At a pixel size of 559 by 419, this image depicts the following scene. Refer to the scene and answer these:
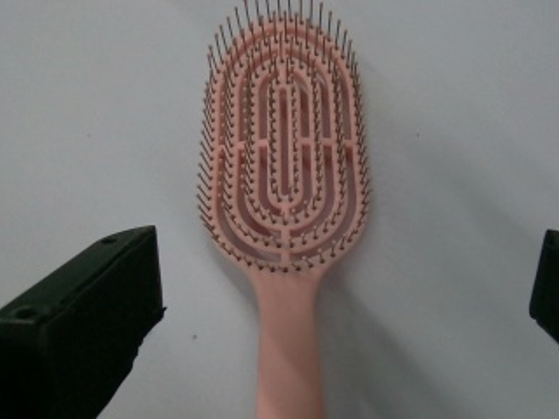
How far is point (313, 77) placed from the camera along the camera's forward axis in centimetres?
17.6

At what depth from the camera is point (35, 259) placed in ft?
0.574

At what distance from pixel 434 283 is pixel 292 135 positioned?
0.089 metres

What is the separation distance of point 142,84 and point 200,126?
39mm

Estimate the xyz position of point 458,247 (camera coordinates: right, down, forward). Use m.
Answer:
(0.078, 0.016, 0.160)

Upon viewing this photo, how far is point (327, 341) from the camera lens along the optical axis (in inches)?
6.08

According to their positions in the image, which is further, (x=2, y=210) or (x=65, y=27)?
(x=65, y=27)

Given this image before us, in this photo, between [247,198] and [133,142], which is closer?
[247,198]

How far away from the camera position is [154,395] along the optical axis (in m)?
0.154

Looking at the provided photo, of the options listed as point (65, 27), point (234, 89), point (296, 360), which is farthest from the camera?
point (65, 27)

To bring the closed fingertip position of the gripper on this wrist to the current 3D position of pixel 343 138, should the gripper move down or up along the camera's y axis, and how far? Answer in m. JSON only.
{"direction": "up", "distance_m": 0.038}

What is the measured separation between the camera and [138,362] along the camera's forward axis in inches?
6.23

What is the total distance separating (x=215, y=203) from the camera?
16.5 cm

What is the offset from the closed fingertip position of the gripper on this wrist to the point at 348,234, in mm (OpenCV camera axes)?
(11, 4, 39)

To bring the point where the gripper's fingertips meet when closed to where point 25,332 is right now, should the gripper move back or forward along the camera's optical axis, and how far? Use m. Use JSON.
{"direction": "back", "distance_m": 0.055}

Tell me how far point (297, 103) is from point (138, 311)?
121 millimetres

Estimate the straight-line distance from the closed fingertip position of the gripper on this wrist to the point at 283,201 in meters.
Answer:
0.048

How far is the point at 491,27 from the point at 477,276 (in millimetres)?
131

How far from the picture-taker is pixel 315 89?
6.91 inches

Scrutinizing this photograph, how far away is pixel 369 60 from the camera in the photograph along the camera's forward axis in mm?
189

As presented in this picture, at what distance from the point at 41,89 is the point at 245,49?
4.21 inches

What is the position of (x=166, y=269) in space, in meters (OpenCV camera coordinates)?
(-0.048, 0.026, 0.168)

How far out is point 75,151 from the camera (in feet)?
0.617

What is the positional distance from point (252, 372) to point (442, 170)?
0.398ft

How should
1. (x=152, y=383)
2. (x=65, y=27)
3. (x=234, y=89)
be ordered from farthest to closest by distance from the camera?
(x=65, y=27) > (x=234, y=89) > (x=152, y=383)

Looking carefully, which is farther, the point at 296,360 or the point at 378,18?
the point at 378,18

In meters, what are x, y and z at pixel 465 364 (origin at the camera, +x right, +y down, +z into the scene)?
(0.075, 0.062, 0.147)
